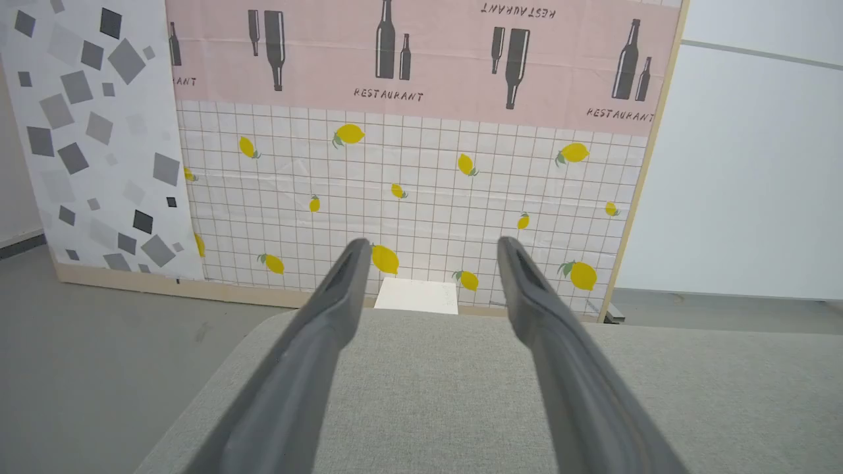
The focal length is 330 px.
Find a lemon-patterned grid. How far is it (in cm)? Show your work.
Location: (440, 226)
Opposite edges: (188, 187), (623, 226)
Span in the image = √((623 - 188)² + (226 - 187)²) = 437 px
True span ≈ 126.3 cm
Depth = focal length · true span / span in the image = 330 · 126.3 / 437 = 95.4 cm
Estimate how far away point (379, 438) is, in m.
0.281
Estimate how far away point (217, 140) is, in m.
0.887
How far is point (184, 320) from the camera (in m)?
0.996
